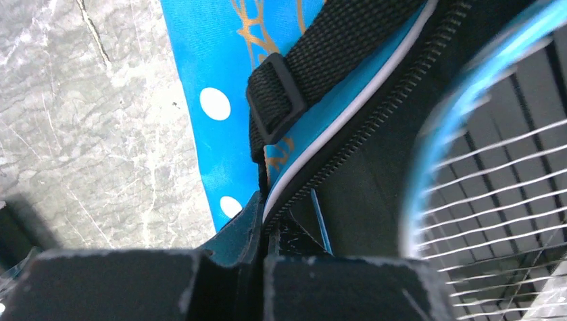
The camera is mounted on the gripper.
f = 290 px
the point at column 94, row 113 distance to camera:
10.0 inches
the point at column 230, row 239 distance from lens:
3.3 inches
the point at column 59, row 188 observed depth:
11.0 inches
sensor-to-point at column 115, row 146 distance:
10.4 inches
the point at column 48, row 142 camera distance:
10.3 inches
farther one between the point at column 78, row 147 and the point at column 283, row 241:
the point at column 78, row 147
